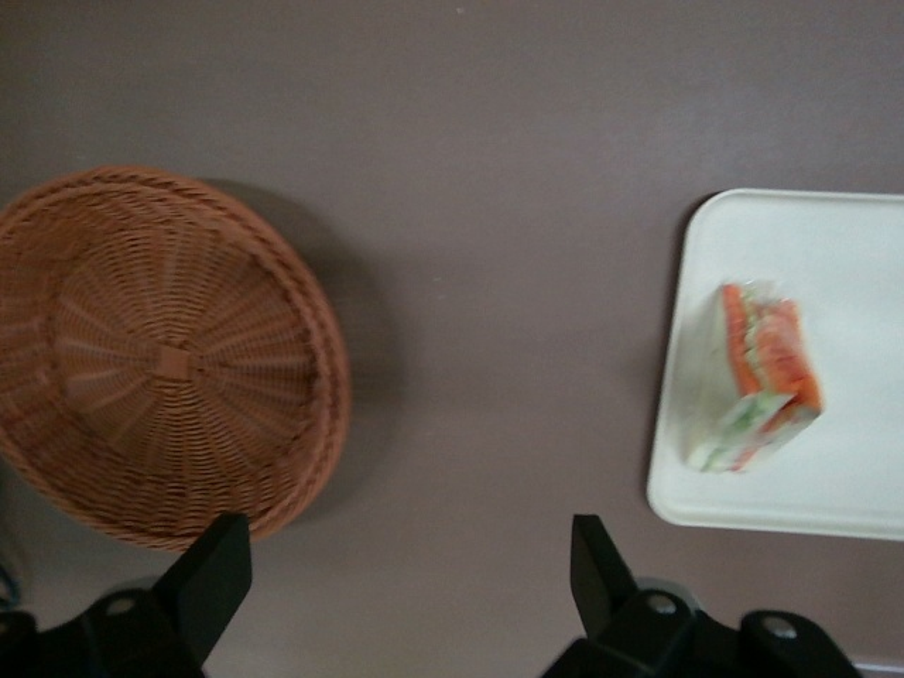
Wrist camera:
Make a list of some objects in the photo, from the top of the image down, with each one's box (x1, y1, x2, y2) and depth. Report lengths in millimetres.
- brown wicker basket: [0, 167, 350, 549]; 436 mm
- white tray: [648, 189, 904, 540]; 390 mm
- wrapped sandwich: [688, 282, 823, 472]; 348 mm

